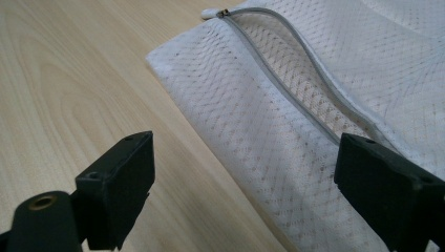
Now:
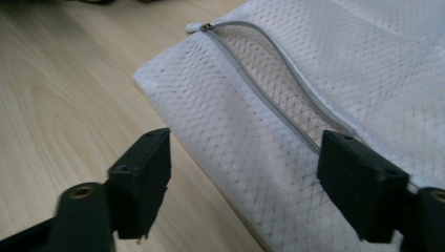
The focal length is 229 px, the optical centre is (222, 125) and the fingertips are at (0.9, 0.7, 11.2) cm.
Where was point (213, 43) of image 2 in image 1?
[231, 29]
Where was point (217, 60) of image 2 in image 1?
[235, 46]
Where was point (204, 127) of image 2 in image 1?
[220, 112]
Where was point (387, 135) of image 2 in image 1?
[407, 132]
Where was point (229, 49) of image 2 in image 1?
[246, 37]
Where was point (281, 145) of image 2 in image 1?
[299, 135]
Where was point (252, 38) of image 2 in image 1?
[269, 27]
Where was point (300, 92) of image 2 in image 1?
[319, 83]
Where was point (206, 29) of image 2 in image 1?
[223, 16]
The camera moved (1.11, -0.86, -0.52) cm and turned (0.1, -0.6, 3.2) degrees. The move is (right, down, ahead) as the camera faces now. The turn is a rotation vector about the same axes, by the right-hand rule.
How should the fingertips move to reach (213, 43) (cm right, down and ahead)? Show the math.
In image 1: (231, 29)
Lens distortion: small
Corrected for the turn = (231, 29) rotated by (-0.1, 0.6, -3.2) degrees = (228, 29)
Shift in x = 228 - 213 = 15 px
Pixels from centre = 228 - 222 = 6 px
Depth = (focal length · move right - pixels from centre · move ahead) / shift = (229 · 1.11 - 6 · (-0.52)) / 15 = (254.19 - (-3.12)) / 15 = 257.31 / 15 = 17.2 cm
Right of the camera = (x - centre x) · depth / focal length = (213 - 222) · 17.2 / 229 = -0.7 cm
Down from the camera = (y - centre y) · depth / focal length = (43 - 125) · 17.2 / 229 = -6.2 cm
From the fingertips = (right, down, depth) - fingertips = (-0.7, -6.2, 17.2) - (0.9, 0.7, 11.2) = (-1.6, -6.9, 6.0) cm
Is that point where the fingertips would close? no
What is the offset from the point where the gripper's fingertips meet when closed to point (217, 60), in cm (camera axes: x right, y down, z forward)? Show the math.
In image 1: (235, 46)
Lens distortion: small
Corrected for the turn = (235, 46) rotated by (-0.1, 0.6, -3.2) degrees = (233, 46)
Shift in x = 233 - 217 = 16 px
Pixels from centre = 233 - 222 = 11 px
Depth = (focal length · move right - pixels from centre · move ahead) / shift = (229 · 1.11 - 11 · (-0.52)) / 16 = (254.19 - (-5.72)) / 16 = 259.91 / 16 = 16.2 cm
Right of the camera = (x - centre x) · depth / focal length = (217 - 222) · 16.2 / 229 = -0.4 cm
Down from the camera = (y - centre y) · depth / focal length = (60 - 125) · 16.2 / 229 = -4.6 cm
From the fingertips = (right, down, depth) - fingertips = (-0.4, -4.6, 16.2) - (0.9, 0.7, 11.2) = (-1.3, -5.3, 5.0) cm
Is that point where the fingertips would close? no
